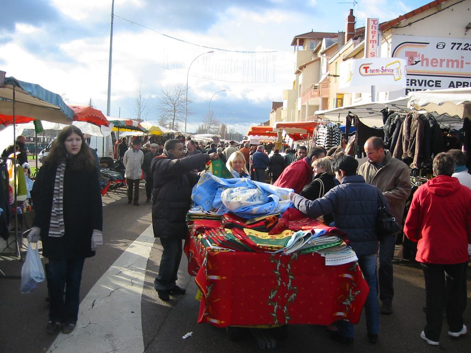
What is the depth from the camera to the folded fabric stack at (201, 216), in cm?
395.5
